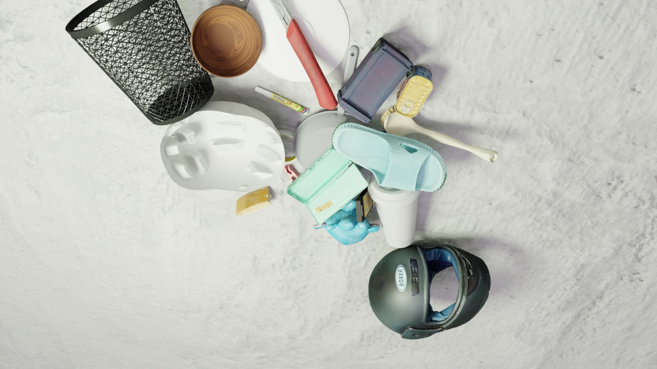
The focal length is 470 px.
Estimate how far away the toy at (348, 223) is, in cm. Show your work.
Edges: (314, 228), (354, 200)
Actual size across the view ≈ 12.8 cm
Size in pixels = √((354 - 314)² + (228 - 200)²) = 49 px
Distance = focal length × actual size / size in pixels = 470 × 12.8 / 49 = 122.8 cm
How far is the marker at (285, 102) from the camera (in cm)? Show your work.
Edges: (255, 88), (308, 112)
Actual size across the view ≈ 13.9 cm
Size in pixels = √((308 - 255)² + (112 - 88)²) = 58 px
Distance = focal length × actual size / size in pixels = 470 × 13.9 / 58 = 112.6 cm
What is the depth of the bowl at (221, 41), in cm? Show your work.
Edges: (226, 4), (226, 77)
Actual size across the view ≈ 15.6 cm
Size in pixels = 77 - 4 = 73 px
Distance = focal length × actual size / size in pixels = 470 × 15.6 / 73 = 100.4 cm
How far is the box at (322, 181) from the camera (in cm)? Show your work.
Edges: (307, 207), (354, 164)
Actual size across the view ≈ 16.0 cm
Size in pixels = √((354 - 307)² + (207 - 164)²) = 64 px
Distance = focal length × actual size / size in pixels = 470 × 16.0 / 64 = 117.5 cm
